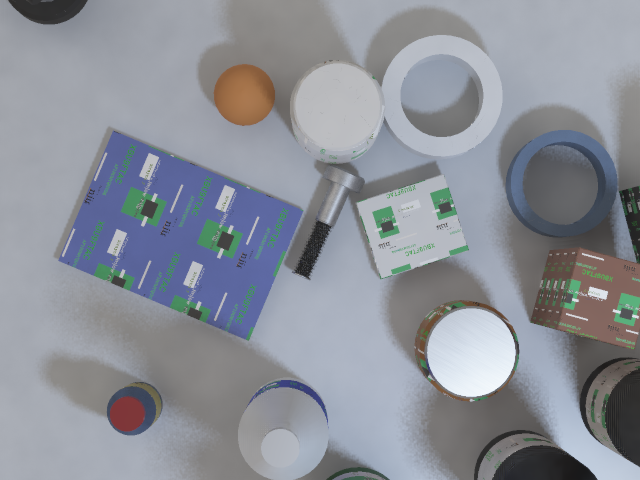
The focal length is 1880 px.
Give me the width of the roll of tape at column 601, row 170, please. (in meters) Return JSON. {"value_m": 0.10}
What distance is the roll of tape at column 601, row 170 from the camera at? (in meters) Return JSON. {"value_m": 1.73}
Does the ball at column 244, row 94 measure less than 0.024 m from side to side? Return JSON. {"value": false}
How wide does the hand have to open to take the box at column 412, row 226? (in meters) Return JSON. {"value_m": 0.08}
